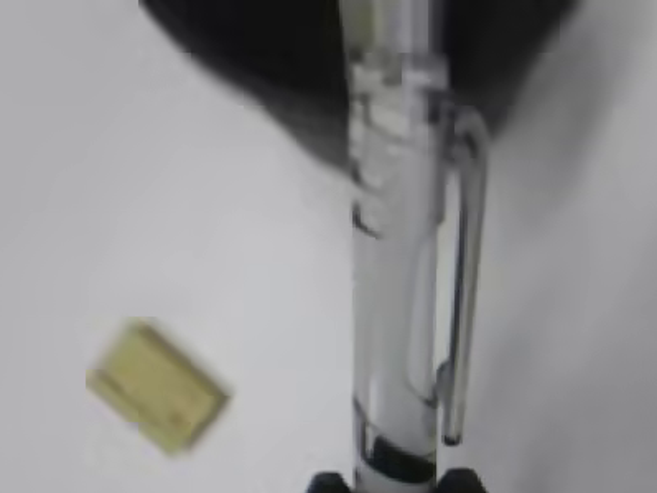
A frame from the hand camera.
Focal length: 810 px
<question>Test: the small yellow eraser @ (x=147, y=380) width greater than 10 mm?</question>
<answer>Yep</answer>
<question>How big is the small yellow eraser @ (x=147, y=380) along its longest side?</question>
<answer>3.4 cm</answer>
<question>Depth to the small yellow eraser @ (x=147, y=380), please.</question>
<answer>22.2 cm</answer>
